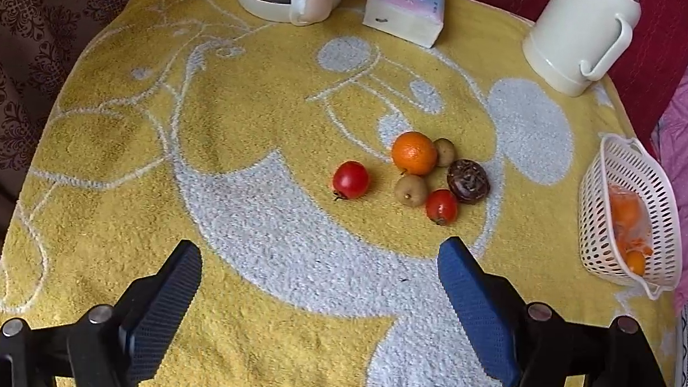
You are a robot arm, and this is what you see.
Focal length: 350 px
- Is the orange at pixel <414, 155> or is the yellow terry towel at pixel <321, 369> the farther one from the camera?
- The orange, I'd say.
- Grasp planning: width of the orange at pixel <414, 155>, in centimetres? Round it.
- About 4 cm across.
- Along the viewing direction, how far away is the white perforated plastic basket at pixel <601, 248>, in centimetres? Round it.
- About 23 cm from the camera.
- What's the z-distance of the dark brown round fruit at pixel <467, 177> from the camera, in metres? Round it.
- About 0.28 m from the camera.
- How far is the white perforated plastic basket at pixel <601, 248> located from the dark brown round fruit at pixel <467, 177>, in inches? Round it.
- Straight line: 6 in.
